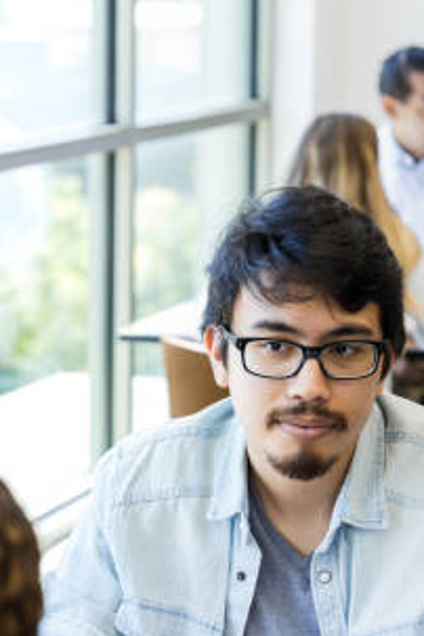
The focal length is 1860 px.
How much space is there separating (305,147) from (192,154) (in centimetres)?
123

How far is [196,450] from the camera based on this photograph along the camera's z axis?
1.95m

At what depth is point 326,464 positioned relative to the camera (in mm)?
1846

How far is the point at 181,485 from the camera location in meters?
1.92

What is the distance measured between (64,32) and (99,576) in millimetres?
2803

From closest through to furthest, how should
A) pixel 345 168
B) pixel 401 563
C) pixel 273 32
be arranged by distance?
1. pixel 401 563
2. pixel 345 168
3. pixel 273 32

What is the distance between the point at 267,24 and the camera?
5.90 metres

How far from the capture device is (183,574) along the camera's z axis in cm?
188

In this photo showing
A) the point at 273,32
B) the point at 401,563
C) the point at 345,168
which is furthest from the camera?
the point at 273,32

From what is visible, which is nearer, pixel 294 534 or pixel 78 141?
pixel 294 534

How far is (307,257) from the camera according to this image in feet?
6.11

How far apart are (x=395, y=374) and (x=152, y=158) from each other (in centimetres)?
98

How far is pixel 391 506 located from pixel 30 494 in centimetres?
265

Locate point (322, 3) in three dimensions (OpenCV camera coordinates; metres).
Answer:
(0.35, -0.99, 5.96)

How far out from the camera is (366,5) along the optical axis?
6.19 metres

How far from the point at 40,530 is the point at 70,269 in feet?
2.18

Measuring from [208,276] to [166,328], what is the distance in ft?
7.33

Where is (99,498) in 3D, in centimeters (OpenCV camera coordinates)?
(-12, 19, 193)

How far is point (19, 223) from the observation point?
4.25m

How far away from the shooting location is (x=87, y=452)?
4.79m

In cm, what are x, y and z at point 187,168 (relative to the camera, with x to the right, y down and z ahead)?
(-7, -43, 547)

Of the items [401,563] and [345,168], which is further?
[345,168]
